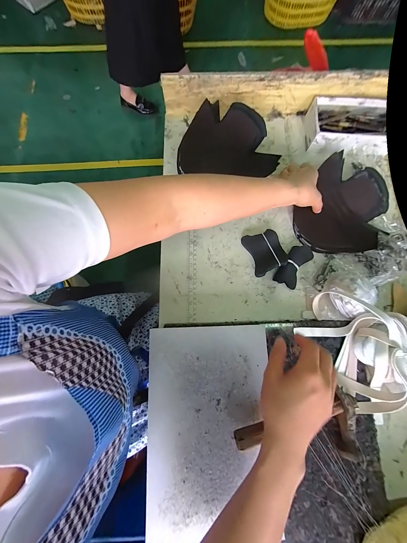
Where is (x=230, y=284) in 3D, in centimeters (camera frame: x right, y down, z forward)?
(5.4, 2.6, 41.7)

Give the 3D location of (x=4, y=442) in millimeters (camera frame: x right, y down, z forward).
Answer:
(-137, 118, 142)

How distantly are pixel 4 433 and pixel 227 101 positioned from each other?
2.049ft

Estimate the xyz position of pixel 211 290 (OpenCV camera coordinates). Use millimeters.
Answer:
(15, 39, 414)

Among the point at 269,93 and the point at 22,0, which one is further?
the point at 22,0

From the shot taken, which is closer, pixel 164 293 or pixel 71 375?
pixel 71 375

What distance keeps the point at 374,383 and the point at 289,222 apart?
12.90 inches

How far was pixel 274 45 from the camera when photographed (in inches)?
61.22

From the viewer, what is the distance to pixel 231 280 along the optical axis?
1.370ft

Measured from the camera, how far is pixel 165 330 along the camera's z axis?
35.3 centimetres

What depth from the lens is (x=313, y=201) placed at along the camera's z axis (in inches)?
14.85

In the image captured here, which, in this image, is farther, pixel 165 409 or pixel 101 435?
pixel 165 409

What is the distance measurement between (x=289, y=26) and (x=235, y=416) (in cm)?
242.1

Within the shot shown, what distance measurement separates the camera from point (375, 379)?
0.349 metres

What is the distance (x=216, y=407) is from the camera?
1.074ft

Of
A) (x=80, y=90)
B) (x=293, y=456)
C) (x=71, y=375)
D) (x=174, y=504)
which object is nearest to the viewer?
(x=71, y=375)

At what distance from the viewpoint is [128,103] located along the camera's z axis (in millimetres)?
1345

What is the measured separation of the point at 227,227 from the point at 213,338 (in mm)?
227

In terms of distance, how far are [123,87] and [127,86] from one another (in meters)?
0.032

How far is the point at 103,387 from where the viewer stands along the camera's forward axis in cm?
20.7

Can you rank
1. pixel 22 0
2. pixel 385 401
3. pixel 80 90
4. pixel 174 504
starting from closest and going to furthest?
pixel 174 504 < pixel 385 401 < pixel 80 90 < pixel 22 0

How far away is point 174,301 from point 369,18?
8.377ft

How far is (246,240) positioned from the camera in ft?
1.388
